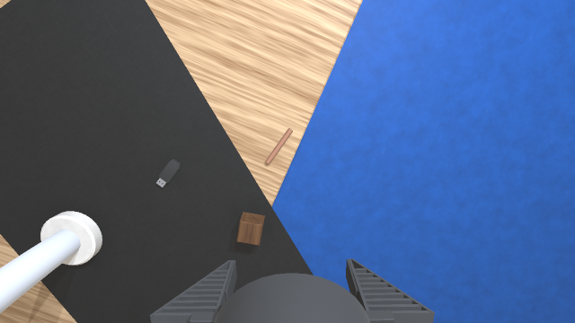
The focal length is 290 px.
| farther-by the spot at (379, 185) vs the cube seen at (251, 228) | 92.3 cm |
| distance camera to the plug seen at (168, 172) | 45.3 cm |
| the cube seen at (251, 228) → the spot at (248, 206) length | 4.2 cm |
